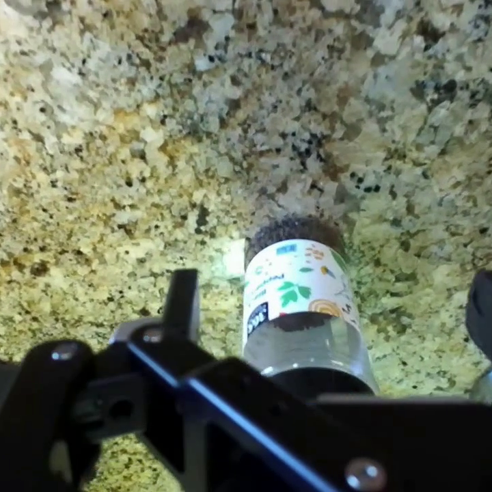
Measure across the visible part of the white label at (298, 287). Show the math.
Actual size ≈ 6.2 cm
Edges: (243, 297), (348, 279)
Size in pixels = √((348 − 243)² + (297 − 279)²) = 107 px
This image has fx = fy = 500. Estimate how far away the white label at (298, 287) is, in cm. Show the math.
Distance from the camera = focal length × actual size / size in pixels = 500 × 6.2 / 107 = 29.0 cm
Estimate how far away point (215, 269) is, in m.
0.356
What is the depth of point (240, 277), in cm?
35.9
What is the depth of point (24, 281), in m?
0.366
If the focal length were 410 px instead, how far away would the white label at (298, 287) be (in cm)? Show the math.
Distance from the camera = focal length × actual size / size in pixels = 410 × 6.2 / 107 = 23.8 cm
